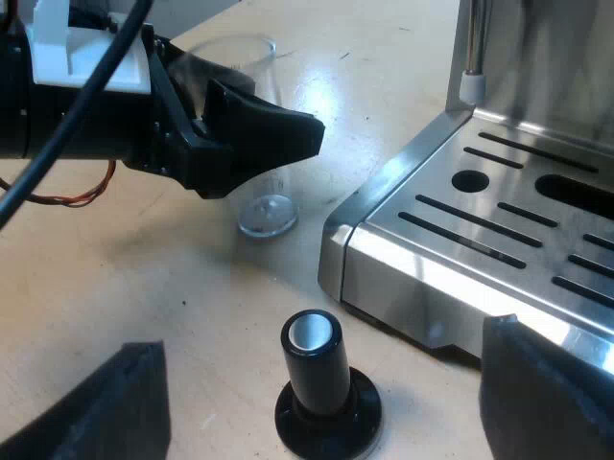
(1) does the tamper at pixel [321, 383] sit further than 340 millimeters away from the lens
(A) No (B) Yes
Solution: A
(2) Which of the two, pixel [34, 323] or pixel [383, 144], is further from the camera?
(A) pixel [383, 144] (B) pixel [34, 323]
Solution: A
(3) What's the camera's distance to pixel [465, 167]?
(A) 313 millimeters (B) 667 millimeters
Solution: A
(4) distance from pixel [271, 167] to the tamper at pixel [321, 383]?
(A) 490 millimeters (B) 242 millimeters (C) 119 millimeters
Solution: C
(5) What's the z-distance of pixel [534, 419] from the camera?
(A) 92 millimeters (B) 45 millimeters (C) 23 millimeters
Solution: A
